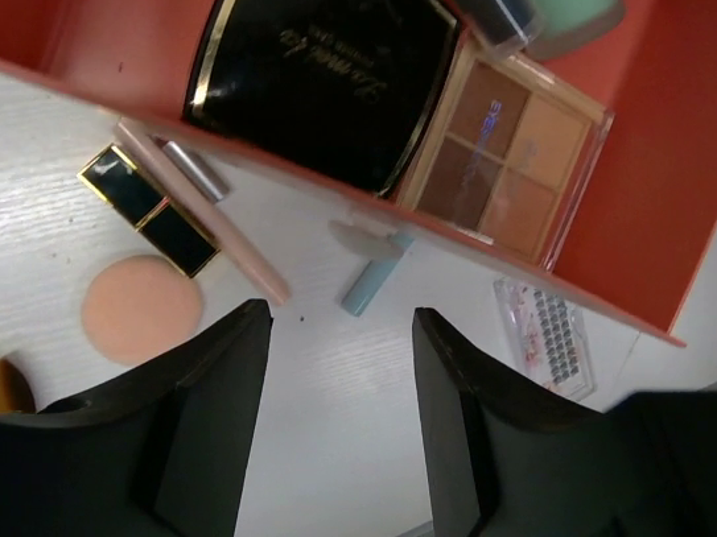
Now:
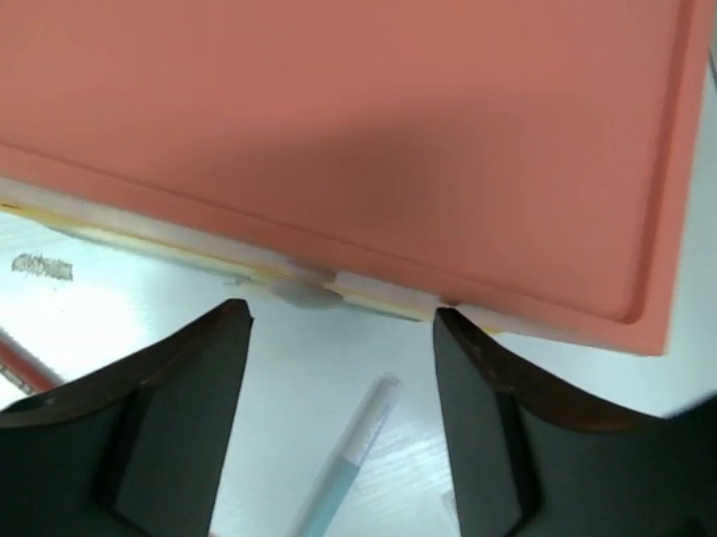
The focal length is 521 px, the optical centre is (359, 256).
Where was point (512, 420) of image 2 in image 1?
on the gripper
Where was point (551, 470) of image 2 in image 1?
on the gripper
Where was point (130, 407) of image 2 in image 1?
on the gripper
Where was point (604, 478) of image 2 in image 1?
on the gripper
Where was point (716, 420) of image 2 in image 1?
on the gripper
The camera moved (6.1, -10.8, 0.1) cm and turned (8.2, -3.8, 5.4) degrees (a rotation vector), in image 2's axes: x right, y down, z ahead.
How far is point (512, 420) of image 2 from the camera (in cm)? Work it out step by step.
In image 1: it moves with the camera, so can't triangulate
Depth ~ 7.5 cm
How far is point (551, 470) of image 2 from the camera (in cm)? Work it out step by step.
In image 1: it moves with the camera, so can't triangulate
Depth ~ 6.0 cm
